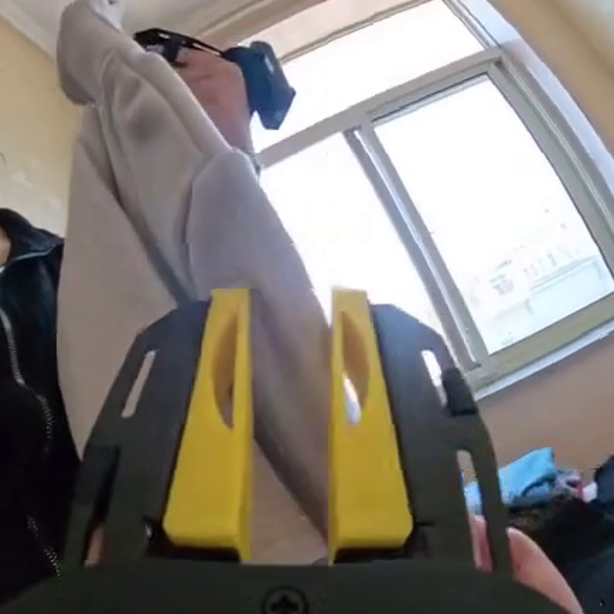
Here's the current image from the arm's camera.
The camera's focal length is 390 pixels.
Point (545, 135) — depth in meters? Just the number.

1.54

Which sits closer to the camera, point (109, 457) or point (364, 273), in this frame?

point (109, 457)

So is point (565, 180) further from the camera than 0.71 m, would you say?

yes

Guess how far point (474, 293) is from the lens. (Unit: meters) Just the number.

1.59

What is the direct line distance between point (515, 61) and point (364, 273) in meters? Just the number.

1.30

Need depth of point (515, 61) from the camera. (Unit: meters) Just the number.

1.55

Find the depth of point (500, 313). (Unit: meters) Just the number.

1.56

